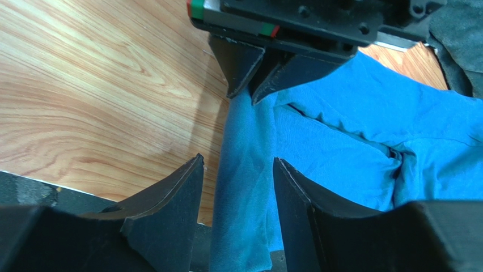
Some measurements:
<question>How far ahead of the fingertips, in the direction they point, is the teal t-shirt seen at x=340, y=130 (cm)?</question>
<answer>Approximately 9.1 cm</answer>
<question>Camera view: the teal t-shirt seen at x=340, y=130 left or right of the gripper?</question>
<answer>Right</answer>
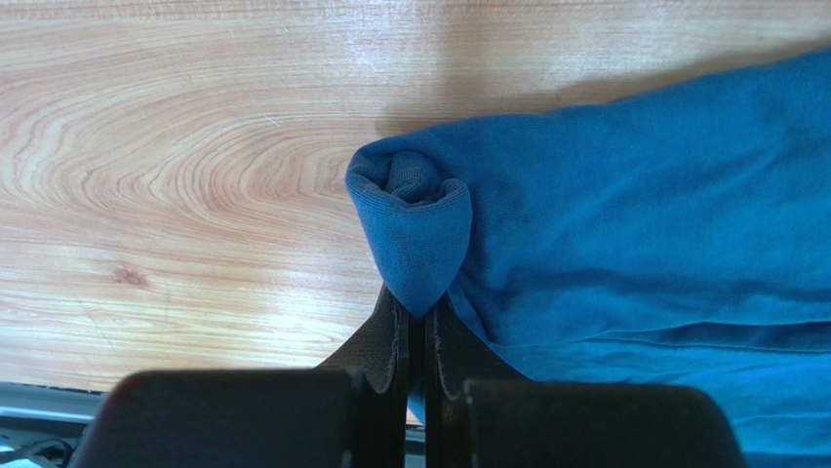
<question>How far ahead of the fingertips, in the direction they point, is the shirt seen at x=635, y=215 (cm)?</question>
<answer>Approximately 1.4 cm</answer>
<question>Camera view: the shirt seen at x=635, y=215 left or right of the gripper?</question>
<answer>Right</answer>
